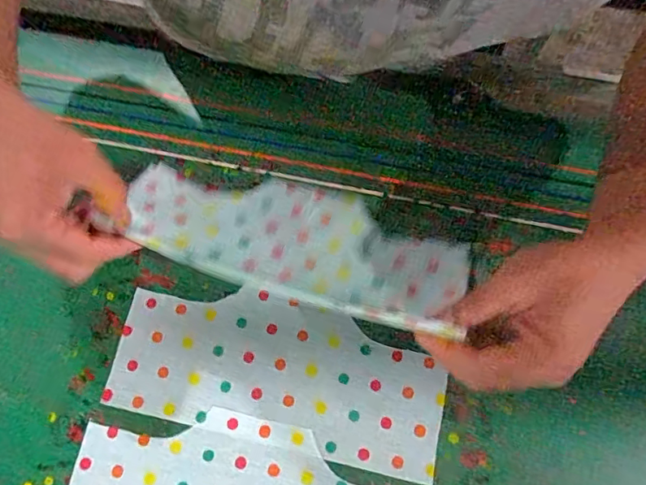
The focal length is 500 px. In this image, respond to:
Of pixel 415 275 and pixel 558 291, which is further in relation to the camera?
pixel 415 275

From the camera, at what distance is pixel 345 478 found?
0.411 metres

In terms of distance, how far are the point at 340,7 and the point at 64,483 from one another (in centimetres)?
43.3

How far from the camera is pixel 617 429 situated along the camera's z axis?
0.471m

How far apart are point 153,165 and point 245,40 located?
138 millimetres

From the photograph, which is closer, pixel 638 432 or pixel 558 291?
pixel 558 291

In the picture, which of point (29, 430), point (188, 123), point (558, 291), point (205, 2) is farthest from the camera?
point (188, 123)

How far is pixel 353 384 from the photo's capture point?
0.433 m

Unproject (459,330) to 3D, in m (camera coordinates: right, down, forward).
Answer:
(0.095, 0.061, 0.350)

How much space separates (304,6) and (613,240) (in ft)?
0.866

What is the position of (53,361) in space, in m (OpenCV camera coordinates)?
(-0.241, 0.106, 0.436)

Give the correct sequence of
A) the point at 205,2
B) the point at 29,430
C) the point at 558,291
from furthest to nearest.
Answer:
the point at 29,430 → the point at 205,2 → the point at 558,291

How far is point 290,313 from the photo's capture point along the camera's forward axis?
0.447 m

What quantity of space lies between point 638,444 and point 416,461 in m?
0.210

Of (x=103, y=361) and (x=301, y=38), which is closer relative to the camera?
(x=301, y=38)

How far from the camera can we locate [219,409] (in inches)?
16.73

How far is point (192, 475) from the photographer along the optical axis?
41.0cm

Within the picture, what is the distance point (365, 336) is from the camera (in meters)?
0.443

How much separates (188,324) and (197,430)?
0.091 metres

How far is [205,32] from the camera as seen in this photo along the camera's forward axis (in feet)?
1.380

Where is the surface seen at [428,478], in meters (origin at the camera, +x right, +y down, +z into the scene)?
(0.087, 0.194, 0.411)

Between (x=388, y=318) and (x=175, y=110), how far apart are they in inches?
12.55

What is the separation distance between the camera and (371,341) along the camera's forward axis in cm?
44.3
